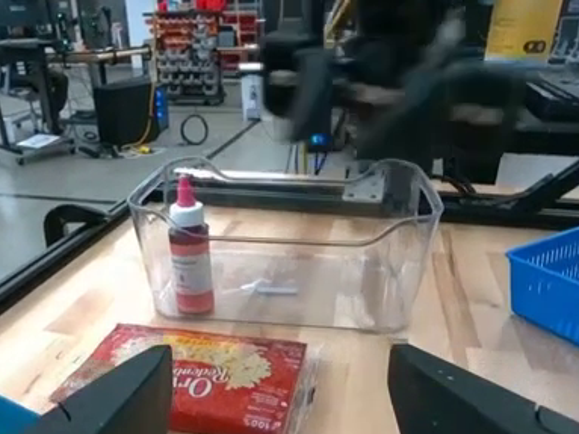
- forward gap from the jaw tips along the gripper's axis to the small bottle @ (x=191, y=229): 28.5 cm
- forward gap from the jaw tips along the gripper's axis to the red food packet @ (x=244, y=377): 19.1 cm
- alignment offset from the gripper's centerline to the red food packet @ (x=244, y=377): left: 0.8 cm, down: 12.1 cm
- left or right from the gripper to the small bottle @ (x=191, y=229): left
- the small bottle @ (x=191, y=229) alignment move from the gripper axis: left: 5.0 cm, down: 4.3 cm
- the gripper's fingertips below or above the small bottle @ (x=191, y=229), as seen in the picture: below
